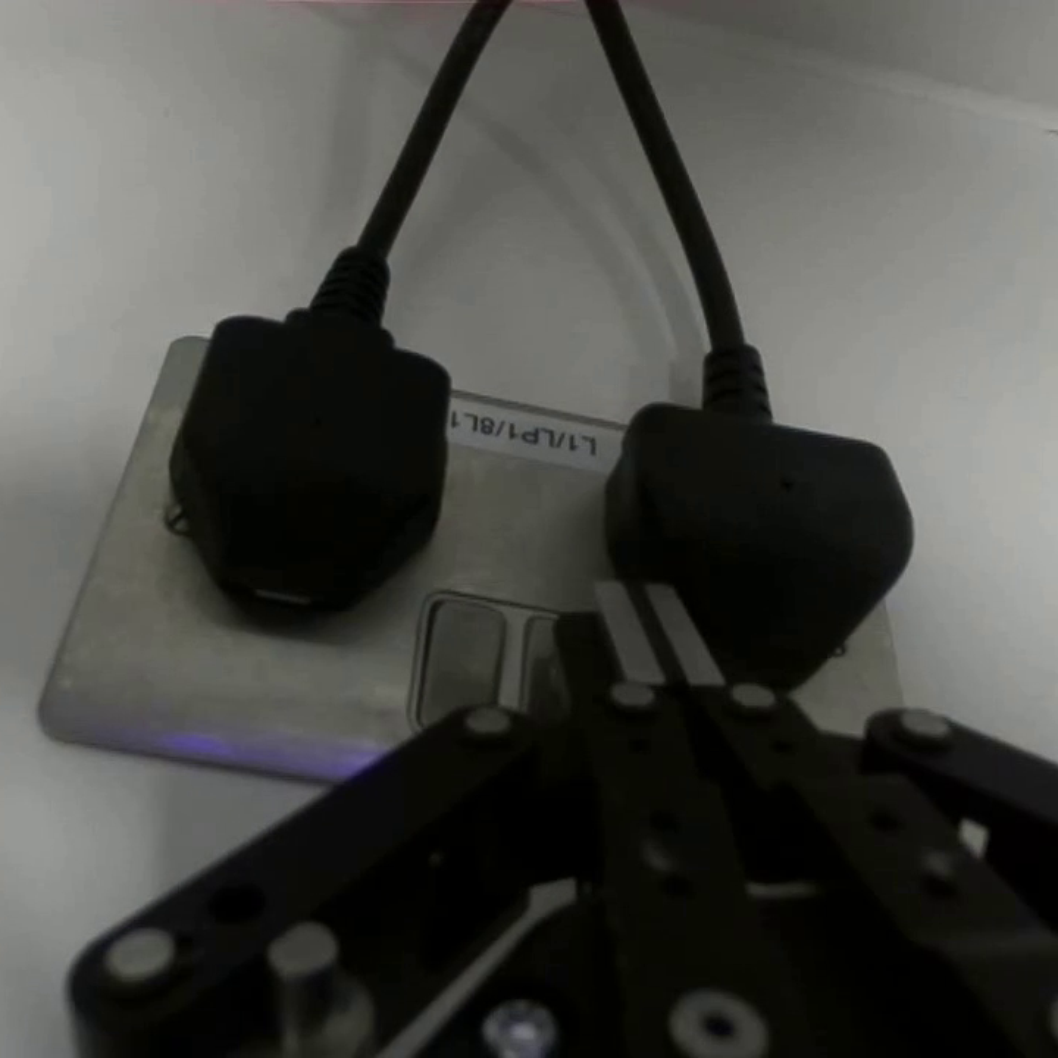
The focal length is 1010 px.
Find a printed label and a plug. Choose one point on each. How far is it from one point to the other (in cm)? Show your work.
Printed label: at (500, 428), depth ≈ 20.3 cm
Plug: at (754, 512), depth ≈ 16.6 cm
Offset across the image ≈ 4.3 cm
Depth offset = 20.3 - 16.6 = 3.7 cm
Total distance = sqrt(offset across the image^2 + depth offset^2) = sqrt(4.3^2 + 3.7^2) = 5.7 cm
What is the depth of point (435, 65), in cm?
27.3
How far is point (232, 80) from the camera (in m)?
0.25
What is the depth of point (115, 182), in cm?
22.5
